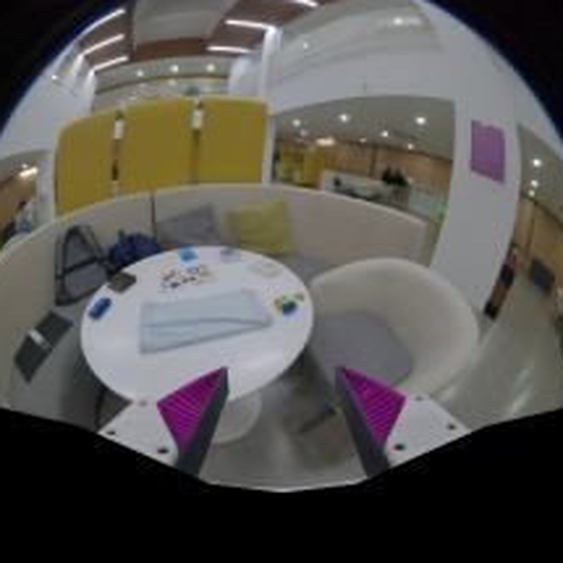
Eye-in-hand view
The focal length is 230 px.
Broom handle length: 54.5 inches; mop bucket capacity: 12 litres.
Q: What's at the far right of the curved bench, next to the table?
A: It's a cream rounded armchair with a grey seat.
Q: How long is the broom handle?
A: The broom handle is 54.5 inches long.
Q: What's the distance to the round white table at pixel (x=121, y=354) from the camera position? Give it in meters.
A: It's 0.47 metres away.
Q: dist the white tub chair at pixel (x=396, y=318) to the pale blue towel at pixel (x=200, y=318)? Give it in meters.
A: About 0.86 metres, straight-line.
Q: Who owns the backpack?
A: The photo can't show who owns the backpack, so I can't tell.
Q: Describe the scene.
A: A two-jawed gripper with magenta ridged pads faces a round white table holding a folded pale blue cloth and several small items. A curved cream bench with cushions and bags wraps around the table, with tall yellow panels behind it. The setting is a large, bright indoor space with a white pillar and people in the background.
